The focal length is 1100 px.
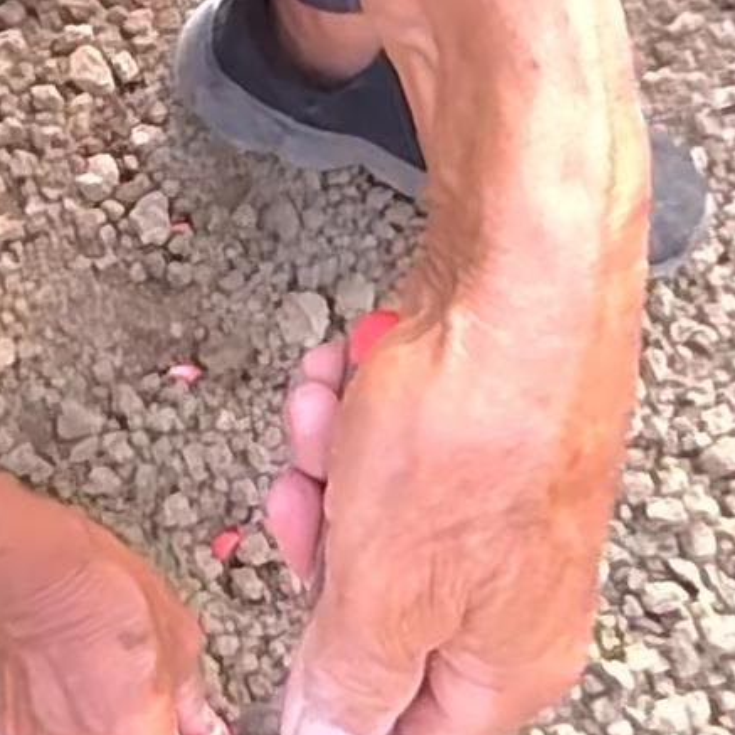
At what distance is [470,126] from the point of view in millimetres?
215

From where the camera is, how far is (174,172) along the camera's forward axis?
1.915ft

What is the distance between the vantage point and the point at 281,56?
0.516 meters

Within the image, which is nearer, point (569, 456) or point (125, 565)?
point (569, 456)

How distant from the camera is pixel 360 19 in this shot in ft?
1.519

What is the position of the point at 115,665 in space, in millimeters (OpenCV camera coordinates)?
(-99, 114, 430)

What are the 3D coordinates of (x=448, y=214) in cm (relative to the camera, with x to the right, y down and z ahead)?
(1.5, -3.1, 22.1)

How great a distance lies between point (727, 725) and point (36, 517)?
0.341 metres

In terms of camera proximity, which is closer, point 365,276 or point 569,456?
point 569,456

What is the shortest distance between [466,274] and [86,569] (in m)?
0.271

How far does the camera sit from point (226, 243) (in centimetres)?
57.8

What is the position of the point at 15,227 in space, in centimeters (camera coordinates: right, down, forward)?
(-18.7, -7.4, 56.3)

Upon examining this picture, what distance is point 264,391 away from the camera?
55.2 cm

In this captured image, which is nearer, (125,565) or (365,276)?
(125,565)

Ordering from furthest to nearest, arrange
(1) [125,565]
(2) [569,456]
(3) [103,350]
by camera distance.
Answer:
(3) [103,350] → (1) [125,565] → (2) [569,456]

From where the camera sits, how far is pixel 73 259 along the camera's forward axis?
565 mm

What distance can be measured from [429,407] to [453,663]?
0.062 meters

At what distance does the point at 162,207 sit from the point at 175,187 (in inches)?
0.59

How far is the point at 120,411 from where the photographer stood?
543 mm

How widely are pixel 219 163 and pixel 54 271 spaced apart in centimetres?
10.7

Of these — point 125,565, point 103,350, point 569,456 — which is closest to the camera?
point 569,456

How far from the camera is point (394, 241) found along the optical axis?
23.15 inches
